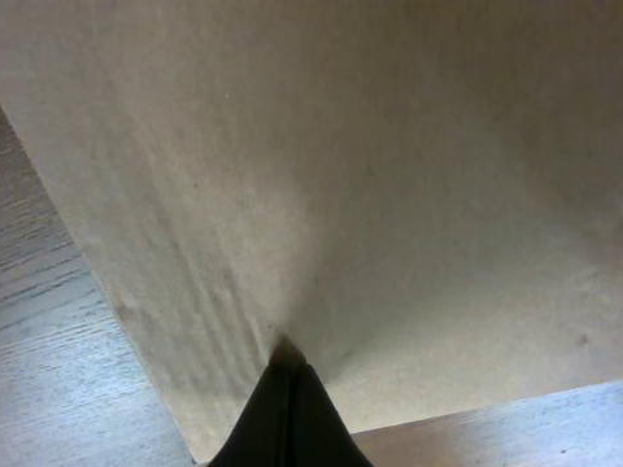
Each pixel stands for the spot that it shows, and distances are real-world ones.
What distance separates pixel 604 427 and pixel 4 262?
1.219ft

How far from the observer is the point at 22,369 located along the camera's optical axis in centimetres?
21.5

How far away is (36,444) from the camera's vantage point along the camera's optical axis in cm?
24.3

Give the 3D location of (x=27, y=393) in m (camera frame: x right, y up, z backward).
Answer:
(-0.155, -0.088, -0.223)

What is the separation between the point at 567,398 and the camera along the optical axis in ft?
0.89

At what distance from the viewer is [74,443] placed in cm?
24.5

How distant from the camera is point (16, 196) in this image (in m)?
0.17

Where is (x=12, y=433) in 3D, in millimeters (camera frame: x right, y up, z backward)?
(-174, -117, -237)

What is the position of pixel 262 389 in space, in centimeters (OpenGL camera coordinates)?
(-0.9, -2.9, -7.7)

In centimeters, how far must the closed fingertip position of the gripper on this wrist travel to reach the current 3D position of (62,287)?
15.0

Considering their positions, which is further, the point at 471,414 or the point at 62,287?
the point at 471,414

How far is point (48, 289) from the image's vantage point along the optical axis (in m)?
0.19

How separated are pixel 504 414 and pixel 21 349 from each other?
28.4 cm

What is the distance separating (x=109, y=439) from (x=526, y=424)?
264mm

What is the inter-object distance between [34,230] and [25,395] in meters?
0.11

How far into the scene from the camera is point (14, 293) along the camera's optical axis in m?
0.19

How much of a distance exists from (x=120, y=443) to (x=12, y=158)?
0.18 meters

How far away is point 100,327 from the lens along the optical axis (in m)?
0.21

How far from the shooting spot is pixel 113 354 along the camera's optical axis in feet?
0.71

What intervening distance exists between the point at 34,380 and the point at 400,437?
0.22 metres

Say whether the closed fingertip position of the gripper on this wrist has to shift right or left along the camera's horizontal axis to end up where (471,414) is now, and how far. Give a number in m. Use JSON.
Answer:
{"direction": "right", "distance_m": 0.105}
